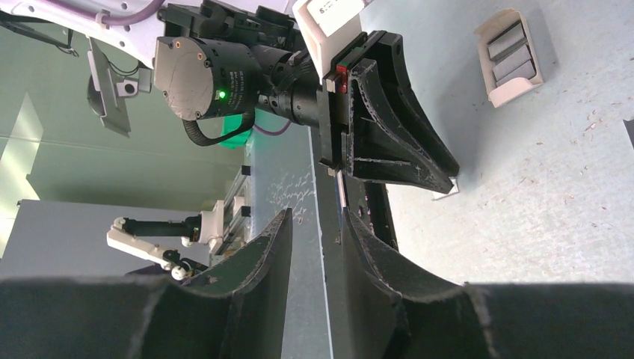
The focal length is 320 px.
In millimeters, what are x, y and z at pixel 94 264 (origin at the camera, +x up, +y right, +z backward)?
(-451, -1200, -1701)

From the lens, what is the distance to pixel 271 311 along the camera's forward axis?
0.084m

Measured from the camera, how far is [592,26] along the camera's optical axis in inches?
7.55

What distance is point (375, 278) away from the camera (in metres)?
0.074

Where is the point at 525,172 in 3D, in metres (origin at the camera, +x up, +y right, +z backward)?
(0.005, 0.140, -0.218)

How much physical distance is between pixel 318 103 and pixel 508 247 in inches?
6.59

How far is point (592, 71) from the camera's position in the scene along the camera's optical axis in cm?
18.9

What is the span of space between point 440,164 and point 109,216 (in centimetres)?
208.8

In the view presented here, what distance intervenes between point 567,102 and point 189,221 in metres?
1.062

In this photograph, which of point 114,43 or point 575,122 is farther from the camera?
point 114,43

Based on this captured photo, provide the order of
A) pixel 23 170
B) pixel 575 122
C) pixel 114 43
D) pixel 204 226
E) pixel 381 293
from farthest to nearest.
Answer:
pixel 23 170
pixel 204 226
pixel 114 43
pixel 575 122
pixel 381 293

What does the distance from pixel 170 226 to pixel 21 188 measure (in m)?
1.432

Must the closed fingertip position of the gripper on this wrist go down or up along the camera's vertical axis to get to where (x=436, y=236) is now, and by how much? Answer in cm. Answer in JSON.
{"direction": "down", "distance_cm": 3.3}

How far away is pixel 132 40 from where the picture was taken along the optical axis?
0.987 feet

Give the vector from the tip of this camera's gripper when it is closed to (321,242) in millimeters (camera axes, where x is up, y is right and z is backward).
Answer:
(-74, 5, -319)

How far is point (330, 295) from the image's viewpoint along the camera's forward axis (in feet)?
1.408

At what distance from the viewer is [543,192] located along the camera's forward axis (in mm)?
206

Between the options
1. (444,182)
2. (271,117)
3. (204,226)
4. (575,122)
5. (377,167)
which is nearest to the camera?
(575,122)

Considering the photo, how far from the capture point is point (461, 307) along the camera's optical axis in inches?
1.33

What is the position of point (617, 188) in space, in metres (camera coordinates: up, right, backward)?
(-0.005, 0.161, -0.173)

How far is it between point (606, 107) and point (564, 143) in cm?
2.7

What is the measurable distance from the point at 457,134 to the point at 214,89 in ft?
0.650

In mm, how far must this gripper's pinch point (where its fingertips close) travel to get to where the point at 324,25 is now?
119

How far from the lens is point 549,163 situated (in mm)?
205

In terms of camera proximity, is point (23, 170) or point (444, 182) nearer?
point (444, 182)

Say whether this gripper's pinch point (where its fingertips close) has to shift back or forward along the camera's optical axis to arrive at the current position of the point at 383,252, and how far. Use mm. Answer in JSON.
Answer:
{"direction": "back", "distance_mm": 56}

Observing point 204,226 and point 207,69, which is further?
point 204,226
